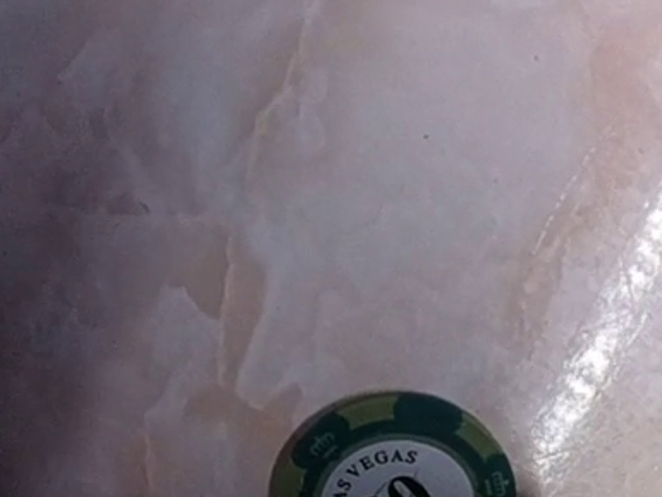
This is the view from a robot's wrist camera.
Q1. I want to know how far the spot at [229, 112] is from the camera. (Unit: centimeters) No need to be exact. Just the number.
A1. 10

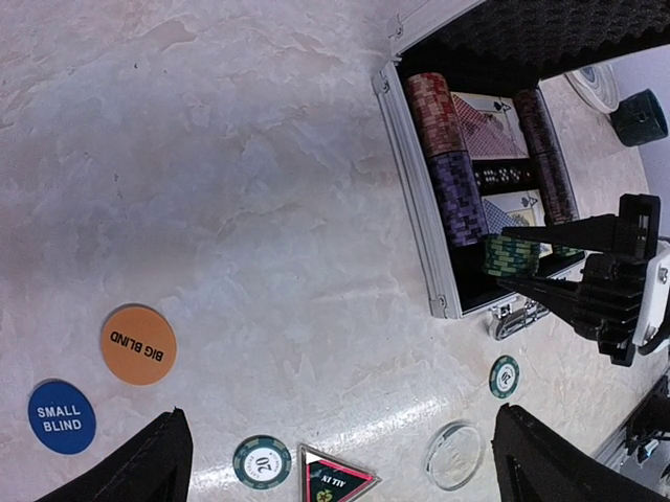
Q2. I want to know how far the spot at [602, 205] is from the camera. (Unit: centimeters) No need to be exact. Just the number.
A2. 42

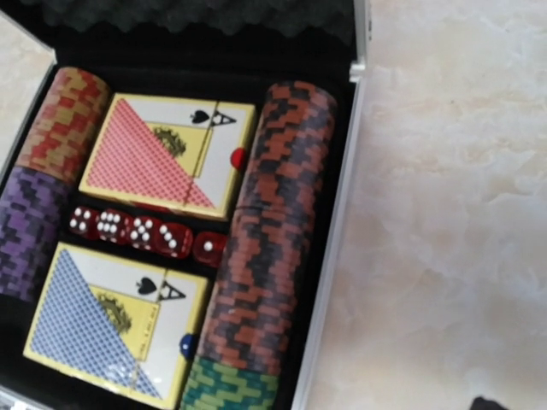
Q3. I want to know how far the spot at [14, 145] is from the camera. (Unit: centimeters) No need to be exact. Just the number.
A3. 25

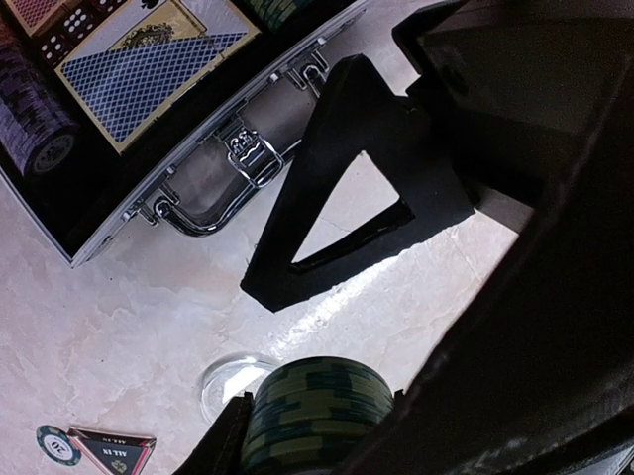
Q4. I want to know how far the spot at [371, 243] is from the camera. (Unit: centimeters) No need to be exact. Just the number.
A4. 11

